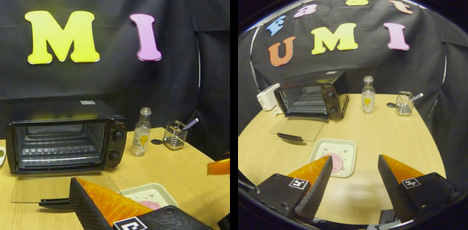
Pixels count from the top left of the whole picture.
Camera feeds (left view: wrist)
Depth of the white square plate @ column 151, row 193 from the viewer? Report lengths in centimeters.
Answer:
48.2 cm.
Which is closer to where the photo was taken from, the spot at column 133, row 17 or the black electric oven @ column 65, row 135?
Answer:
The black electric oven @ column 65, row 135.
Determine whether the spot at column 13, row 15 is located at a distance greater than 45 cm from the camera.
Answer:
Yes.
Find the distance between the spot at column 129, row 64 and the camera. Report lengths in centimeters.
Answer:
94.8 cm.
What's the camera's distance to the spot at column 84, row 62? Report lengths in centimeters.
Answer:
85.3 cm.
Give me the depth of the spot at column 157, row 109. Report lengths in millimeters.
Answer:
1101 mm.
